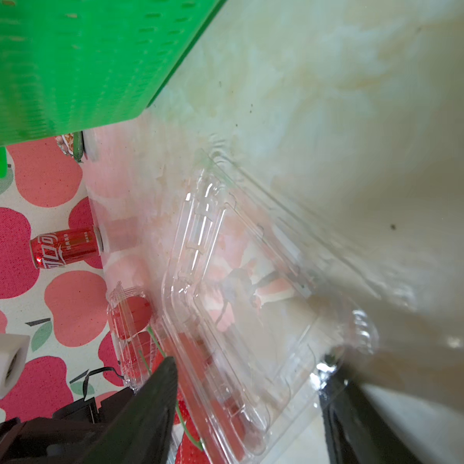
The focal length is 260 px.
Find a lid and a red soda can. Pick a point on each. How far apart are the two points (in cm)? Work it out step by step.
Lid: pixel (253, 321), depth ≈ 12.8 cm
Red soda can: pixel (59, 248), depth ≈ 50.7 cm
Difference in the image plane ≈ 36.3 cm
Depth difference = 50.7 - 12.8 = 37.9 cm
Straight-line distance = √(difference in the image plane² + depth difference²) = √(36.3² + 37.9²) = 52.5 cm
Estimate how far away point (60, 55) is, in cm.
9.7
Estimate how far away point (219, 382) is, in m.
0.170
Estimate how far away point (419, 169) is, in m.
0.062
